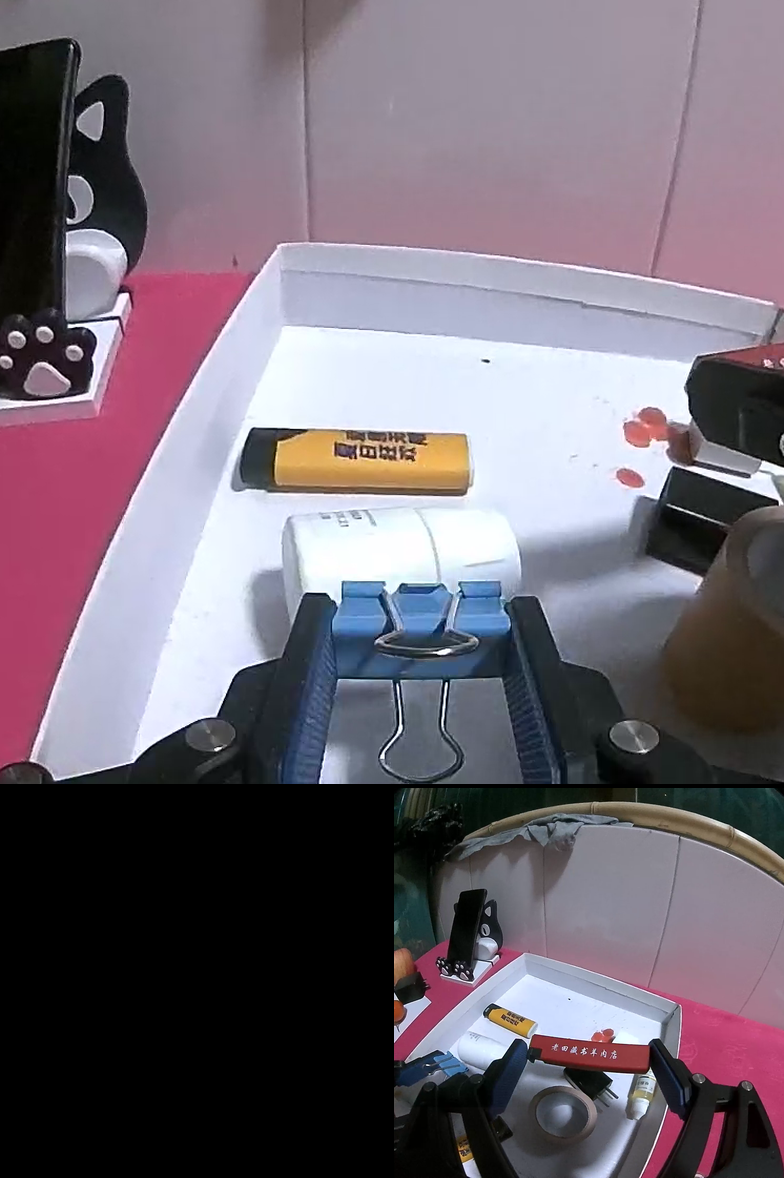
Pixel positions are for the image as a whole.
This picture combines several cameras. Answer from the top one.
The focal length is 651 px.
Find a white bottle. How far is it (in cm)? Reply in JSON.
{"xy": [401, 549], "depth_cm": 15.8}
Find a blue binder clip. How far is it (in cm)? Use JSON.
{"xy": [420, 632], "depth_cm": 10.9}
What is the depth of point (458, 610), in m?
0.113
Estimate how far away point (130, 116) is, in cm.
27.1
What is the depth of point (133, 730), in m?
0.146
